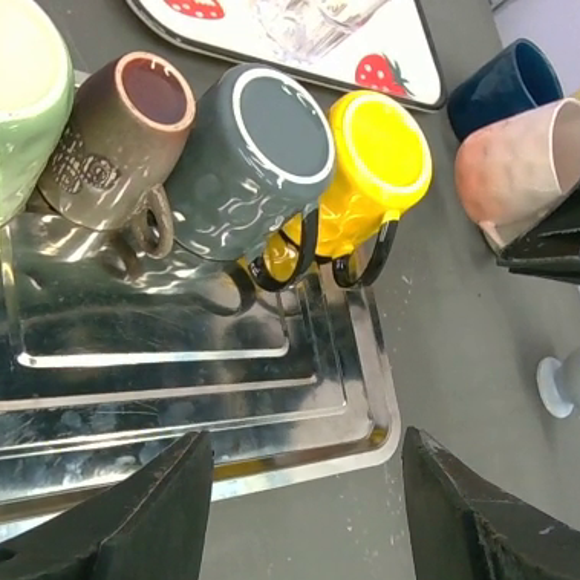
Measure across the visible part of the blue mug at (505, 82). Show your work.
Real span ≈ 11.2 cm
Edges: (447, 107), (551, 64)
Apparent span = √((551 - 447)² + (107 - 64)²) = 113 px
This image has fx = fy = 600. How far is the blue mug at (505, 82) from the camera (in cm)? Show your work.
Distance = focal length × real span / apparent span = 600 × 11.2 / 113 = 59.5 cm
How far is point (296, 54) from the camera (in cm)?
47.9
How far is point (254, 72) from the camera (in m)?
0.327
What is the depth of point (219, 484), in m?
0.344
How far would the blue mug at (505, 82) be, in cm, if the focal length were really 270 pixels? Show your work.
Distance = focal length × real span / apparent span = 270 × 11.2 / 113 = 26.8 cm
